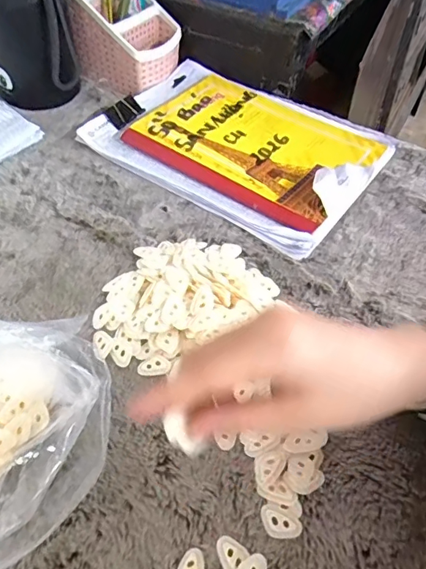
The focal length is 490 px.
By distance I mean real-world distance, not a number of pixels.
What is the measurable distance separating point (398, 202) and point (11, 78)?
45.3 centimetres

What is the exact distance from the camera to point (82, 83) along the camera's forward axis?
25.32 inches

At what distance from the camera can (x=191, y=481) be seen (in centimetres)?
32.2

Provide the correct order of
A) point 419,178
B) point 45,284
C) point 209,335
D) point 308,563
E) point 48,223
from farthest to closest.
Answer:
1. point 419,178
2. point 48,223
3. point 45,284
4. point 209,335
5. point 308,563

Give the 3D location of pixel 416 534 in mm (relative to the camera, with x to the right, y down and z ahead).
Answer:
(125, 154, 302)

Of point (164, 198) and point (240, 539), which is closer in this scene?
point (240, 539)

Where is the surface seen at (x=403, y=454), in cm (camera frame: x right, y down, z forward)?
(13.0, 11.6, 33.4)

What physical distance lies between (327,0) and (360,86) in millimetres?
615

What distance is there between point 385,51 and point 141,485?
1.05 metres

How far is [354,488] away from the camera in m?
0.32

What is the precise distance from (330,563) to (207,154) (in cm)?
38.7

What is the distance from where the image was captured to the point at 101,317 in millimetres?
402

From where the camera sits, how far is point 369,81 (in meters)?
1.16

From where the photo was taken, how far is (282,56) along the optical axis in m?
0.58

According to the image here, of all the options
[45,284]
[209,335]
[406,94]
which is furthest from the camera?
[406,94]

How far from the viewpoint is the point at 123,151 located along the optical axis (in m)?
0.54

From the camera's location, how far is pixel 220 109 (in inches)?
22.96

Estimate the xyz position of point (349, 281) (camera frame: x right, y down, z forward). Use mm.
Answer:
(122, -3, 435)

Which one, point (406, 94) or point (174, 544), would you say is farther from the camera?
point (406, 94)

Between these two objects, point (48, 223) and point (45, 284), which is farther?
point (48, 223)

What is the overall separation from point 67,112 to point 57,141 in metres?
0.07

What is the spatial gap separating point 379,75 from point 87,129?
854mm

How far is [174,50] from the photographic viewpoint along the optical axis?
626 mm
